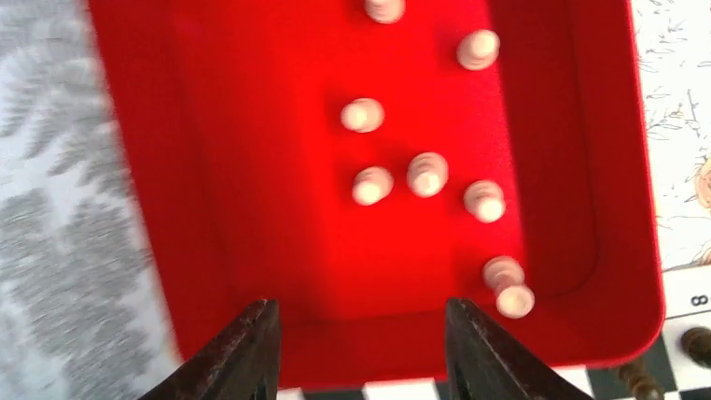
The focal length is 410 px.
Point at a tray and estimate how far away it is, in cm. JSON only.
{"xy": [243, 45], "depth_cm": 19.9}
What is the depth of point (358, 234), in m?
0.204
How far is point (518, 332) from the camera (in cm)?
16.6
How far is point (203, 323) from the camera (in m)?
0.187
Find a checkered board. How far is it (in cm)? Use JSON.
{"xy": [704, 288], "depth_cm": 18.1}
